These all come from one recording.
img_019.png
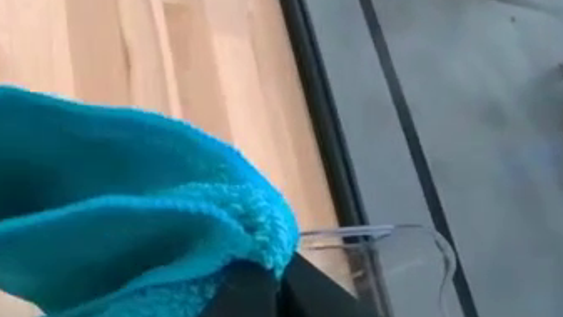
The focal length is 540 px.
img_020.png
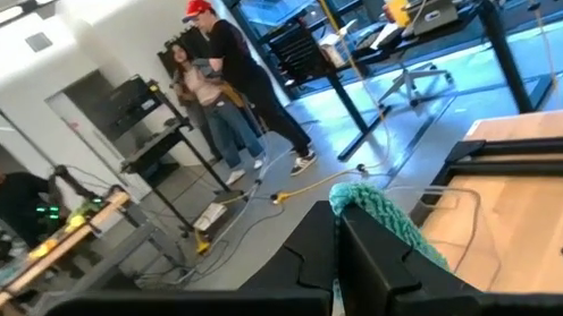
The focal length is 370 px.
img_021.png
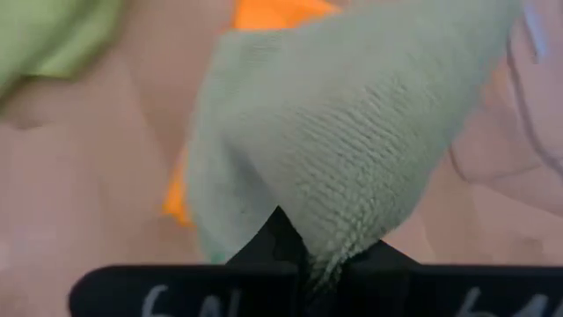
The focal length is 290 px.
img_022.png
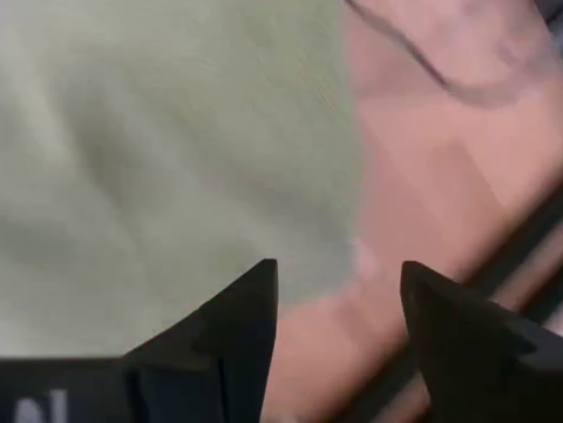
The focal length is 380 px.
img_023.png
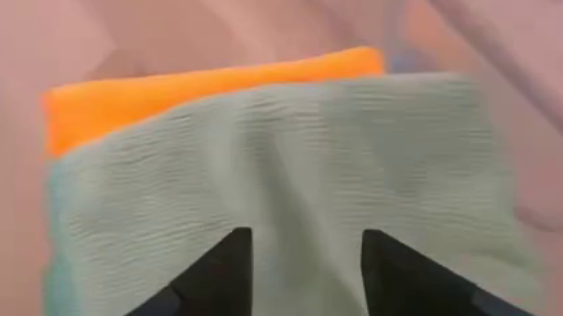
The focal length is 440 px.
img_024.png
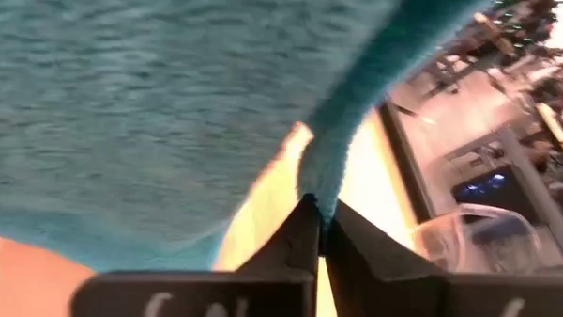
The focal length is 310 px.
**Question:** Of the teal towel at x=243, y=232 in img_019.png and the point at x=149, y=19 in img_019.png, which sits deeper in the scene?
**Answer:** the point at x=149, y=19 in img_019.png

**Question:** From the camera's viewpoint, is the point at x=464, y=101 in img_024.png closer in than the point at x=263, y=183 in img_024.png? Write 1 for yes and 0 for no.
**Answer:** 0

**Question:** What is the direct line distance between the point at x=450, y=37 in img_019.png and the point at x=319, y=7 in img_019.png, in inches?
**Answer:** 29.3 inches

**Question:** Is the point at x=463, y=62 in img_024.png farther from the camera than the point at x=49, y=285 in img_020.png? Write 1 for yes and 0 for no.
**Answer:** 1

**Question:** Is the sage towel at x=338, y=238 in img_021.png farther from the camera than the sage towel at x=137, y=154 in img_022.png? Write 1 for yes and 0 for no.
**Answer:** 0

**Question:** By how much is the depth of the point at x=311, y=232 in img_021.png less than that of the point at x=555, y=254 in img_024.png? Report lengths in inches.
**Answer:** 87.0 inches

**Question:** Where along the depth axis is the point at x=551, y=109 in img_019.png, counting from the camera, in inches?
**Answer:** 110.2 inches

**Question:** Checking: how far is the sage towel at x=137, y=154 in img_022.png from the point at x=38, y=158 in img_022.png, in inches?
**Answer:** 1.7 inches

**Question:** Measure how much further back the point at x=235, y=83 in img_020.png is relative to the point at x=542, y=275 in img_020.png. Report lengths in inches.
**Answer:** 111.2 inches

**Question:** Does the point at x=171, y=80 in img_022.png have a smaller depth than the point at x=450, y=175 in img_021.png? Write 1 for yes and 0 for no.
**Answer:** 1

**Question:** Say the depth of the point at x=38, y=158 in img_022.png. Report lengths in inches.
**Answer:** 7.5 inches

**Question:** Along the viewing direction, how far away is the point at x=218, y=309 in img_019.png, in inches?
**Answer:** 3.0 inches

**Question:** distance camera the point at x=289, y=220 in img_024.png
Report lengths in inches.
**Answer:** 3.3 inches

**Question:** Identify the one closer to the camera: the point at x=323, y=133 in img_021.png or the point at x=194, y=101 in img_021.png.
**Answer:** the point at x=323, y=133 in img_021.png

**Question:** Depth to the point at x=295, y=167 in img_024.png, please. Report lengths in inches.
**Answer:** 11.3 inches

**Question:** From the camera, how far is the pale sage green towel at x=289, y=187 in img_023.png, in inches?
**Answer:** 6.0 inches

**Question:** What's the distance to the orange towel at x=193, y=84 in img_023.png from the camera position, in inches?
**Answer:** 7.2 inches

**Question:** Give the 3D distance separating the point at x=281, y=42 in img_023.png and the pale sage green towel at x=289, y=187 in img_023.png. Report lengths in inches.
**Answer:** 3.9 inches

